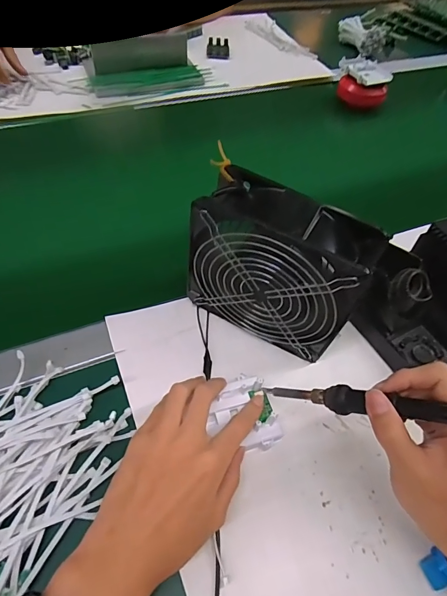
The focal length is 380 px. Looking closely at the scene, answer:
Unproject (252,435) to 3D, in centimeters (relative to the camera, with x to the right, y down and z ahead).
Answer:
(2.5, 11.8, 32.8)

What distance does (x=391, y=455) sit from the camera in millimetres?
256

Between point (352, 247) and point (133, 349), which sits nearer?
point (352, 247)

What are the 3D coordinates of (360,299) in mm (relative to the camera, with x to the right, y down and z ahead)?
(141, 1, 393)

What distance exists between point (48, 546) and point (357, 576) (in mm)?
231

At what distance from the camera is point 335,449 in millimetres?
344

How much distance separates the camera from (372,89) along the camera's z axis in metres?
0.669

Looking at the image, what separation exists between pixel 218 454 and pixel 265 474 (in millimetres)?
74

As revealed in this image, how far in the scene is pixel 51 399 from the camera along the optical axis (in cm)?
34.4

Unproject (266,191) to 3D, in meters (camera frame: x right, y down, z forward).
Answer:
(0.035, -0.086, 0.309)

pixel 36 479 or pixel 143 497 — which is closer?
pixel 143 497

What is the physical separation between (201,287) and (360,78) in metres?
0.526

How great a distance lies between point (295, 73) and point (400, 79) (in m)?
0.306

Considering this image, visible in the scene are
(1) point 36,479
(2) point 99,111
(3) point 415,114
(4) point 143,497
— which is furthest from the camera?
(3) point 415,114

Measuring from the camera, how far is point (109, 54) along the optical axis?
65.6 centimetres

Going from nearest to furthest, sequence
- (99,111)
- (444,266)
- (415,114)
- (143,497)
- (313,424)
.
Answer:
1. (143,497)
2. (313,424)
3. (444,266)
4. (99,111)
5. (415,114)

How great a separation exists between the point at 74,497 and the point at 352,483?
22.9cm

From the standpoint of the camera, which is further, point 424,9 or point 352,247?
point 424,9

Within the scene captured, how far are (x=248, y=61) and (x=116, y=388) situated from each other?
0.699m

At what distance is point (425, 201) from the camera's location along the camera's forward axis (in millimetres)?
981

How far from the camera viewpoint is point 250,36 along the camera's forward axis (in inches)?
32.39

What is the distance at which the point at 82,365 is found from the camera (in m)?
0.368

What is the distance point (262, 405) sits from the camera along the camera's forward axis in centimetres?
34.0
